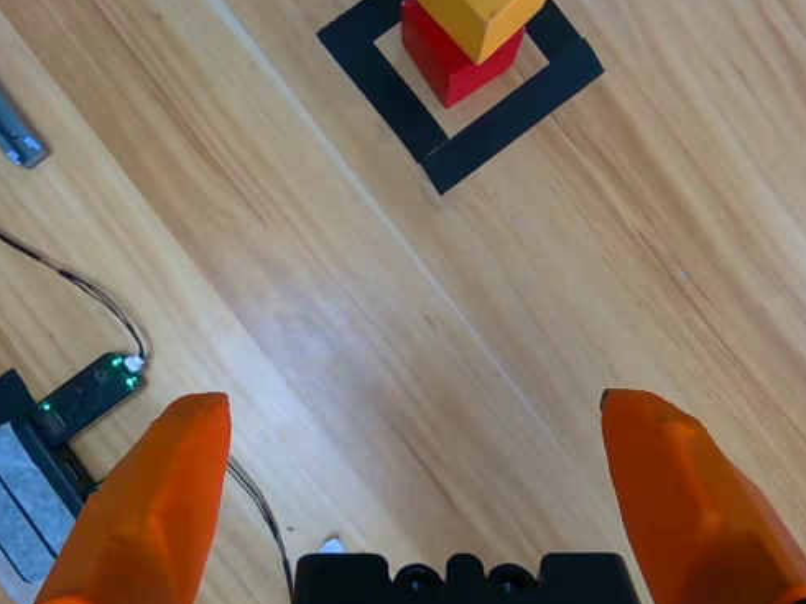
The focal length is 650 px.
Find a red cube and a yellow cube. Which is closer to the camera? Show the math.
Red cube: pixel (449, 60), depth: about 28.1 cm
Yellow cube: pixel (482, 5), depth: about 24.1 cm
Depths: 24.1 < 28.1
Answer: yellow cube
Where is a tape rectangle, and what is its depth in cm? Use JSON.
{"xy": [482, 134], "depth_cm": 32.2}
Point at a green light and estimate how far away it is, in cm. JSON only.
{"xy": [81, 394], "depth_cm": 31.9}
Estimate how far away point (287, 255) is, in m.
0.326
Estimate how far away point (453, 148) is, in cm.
32.2
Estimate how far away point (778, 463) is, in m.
0.329
